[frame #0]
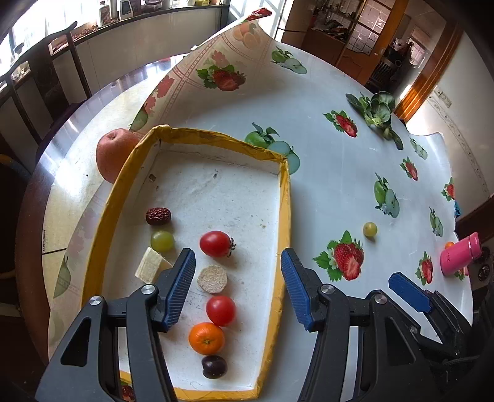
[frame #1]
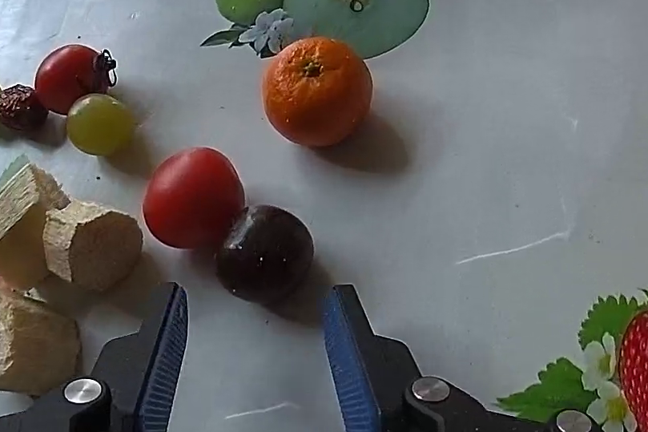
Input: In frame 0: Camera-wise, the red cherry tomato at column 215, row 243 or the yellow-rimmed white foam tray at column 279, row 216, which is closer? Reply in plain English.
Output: Comparing the red cherry tomato at column 215, row 243 with the yellow-rimmed white foam tray at column 279, row 216, the nearer to the camera is the red cherry tomato.
